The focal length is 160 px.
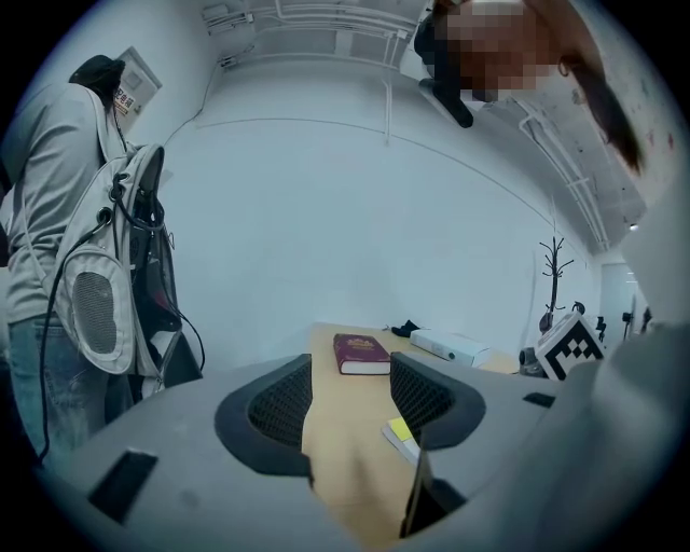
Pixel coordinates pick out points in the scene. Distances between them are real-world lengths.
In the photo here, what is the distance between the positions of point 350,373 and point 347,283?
548 millimetres

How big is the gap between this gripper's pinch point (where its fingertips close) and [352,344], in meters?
0.437

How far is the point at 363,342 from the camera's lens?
1.802 ft

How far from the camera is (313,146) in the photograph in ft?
2.898

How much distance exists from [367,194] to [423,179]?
0.443 meters

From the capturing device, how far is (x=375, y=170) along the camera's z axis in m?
0.929

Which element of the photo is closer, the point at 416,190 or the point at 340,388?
the point at 340,388

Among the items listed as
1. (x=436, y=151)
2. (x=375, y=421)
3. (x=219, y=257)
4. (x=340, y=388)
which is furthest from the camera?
(x=436, y=151)

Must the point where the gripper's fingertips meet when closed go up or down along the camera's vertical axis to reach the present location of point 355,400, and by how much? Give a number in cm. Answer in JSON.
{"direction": "down", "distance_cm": 21.2}

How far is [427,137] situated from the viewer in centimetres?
99.0

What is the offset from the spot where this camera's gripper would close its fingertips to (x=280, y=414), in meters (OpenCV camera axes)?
(-0.039, 0.011, -0.051)

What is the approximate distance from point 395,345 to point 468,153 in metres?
1.679

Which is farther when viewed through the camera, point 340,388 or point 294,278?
point 294,278

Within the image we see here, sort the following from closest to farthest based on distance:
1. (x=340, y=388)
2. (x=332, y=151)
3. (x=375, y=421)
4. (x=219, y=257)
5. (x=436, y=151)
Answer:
(x=375, y=421), (x=340, y=388), (x=219, y=257), (x=332, y=151), (x=436, y=151)

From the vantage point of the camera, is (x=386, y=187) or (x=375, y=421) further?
(x=386, y=187)

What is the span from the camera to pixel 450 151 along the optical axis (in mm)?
1013

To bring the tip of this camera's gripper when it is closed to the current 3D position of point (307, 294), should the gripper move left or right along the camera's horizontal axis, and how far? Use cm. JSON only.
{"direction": "left", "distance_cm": 22.3}

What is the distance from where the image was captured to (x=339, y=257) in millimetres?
896

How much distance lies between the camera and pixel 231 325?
2.661 ft

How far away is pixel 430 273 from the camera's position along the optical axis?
3.160ft

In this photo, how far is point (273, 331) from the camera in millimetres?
845

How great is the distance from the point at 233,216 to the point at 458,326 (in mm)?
1635

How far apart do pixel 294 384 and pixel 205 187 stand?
131.8cm

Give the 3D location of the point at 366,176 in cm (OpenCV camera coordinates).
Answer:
(11.8, -61.8, 92.1)

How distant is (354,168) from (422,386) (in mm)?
1113

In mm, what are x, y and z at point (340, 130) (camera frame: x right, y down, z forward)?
(-48, -997, 906)

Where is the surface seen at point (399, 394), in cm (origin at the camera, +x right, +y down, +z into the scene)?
(3.0, 6.9, 7.9)
